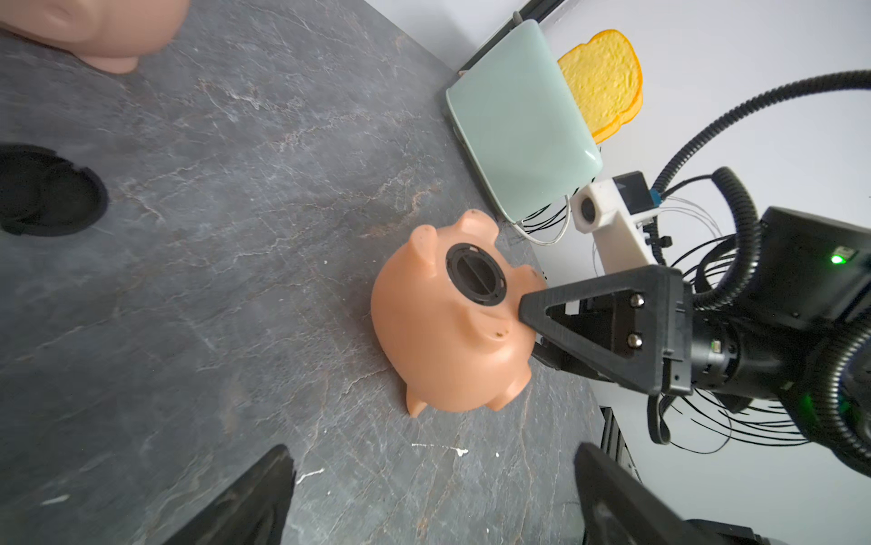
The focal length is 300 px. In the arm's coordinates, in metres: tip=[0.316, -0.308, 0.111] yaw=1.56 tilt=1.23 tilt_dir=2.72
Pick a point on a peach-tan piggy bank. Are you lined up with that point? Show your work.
Peach-tan piggy bank: pixel (449, 290)
Where the gripper would land if lowered straight down: (275, 462)
Offset right in the picture ~ 0.035 m
Offset up in the picture ~ 0.075 m
Picture right, in the arm's axes = (cos(yaw), sin(yaw)) = (cos(1.56), sin(1.56)) = (0.011, 1.000)
Picture up, in the arm's axes = (-sin(yaw), cos(yaw)) = (-1.000, 0.011)
Move = offset right * picture right + offset up * picture up = 0.035 * (0.011, 1.000) + 0.075 * (-1.000, 0.011) = (-0.075, 0.036) m
Goal = tip + move = (0.316, -0.308) + (-0.075, 0.036) = (0.241, -0.272) m
Length of the move = sqrt((-0.075)**2 + 0.036**2) = 0.083 m
Lined up (within 0.02 m)? 0.083 >= 0.02, so no
